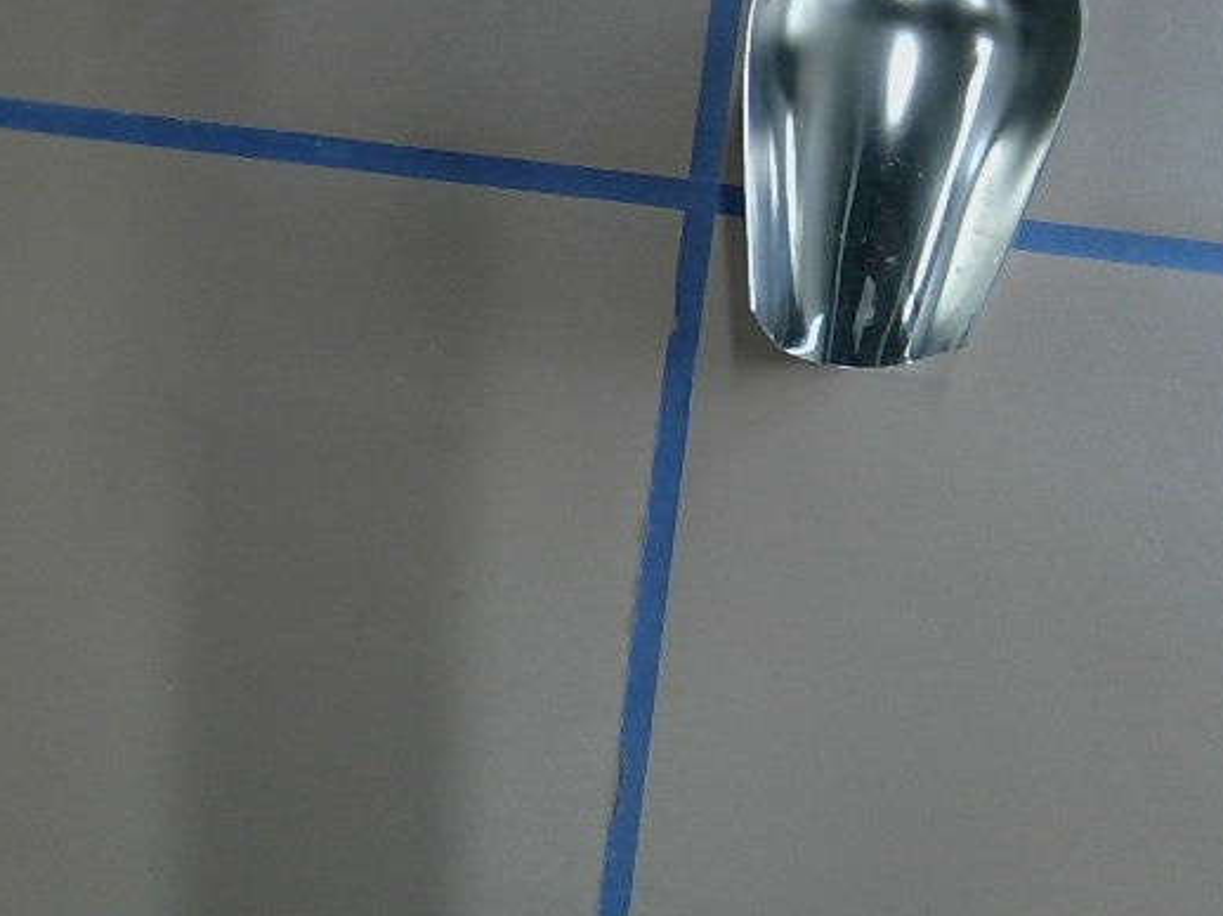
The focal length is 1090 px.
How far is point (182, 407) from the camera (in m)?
0.354
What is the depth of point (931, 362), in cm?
35.5
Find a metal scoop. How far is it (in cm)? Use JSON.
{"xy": [917, 10], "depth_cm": 31.7}
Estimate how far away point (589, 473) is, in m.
0.355
